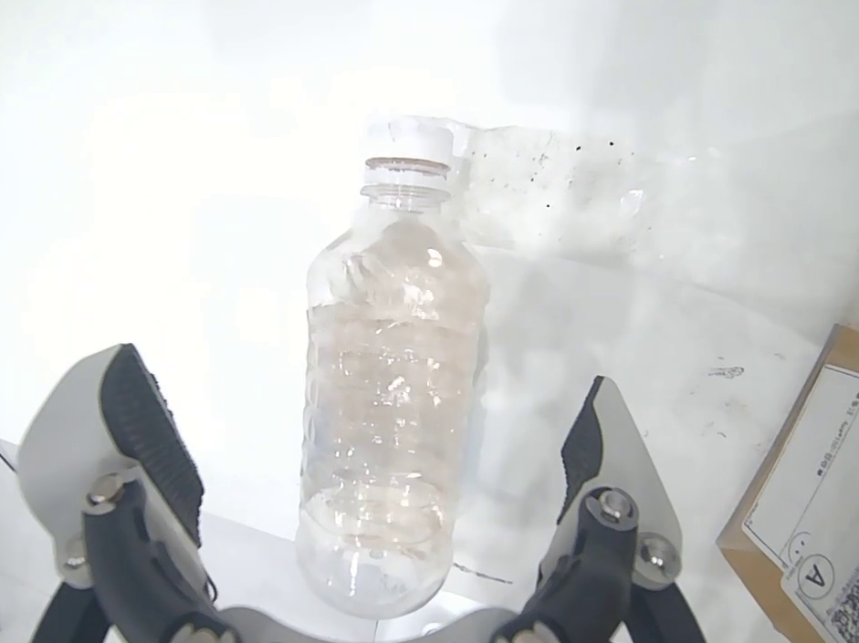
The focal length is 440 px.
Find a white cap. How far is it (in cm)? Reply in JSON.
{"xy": [420, 140], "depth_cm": 13.8}
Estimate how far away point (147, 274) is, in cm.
22.1
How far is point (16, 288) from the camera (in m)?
0.243
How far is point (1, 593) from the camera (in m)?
1.326
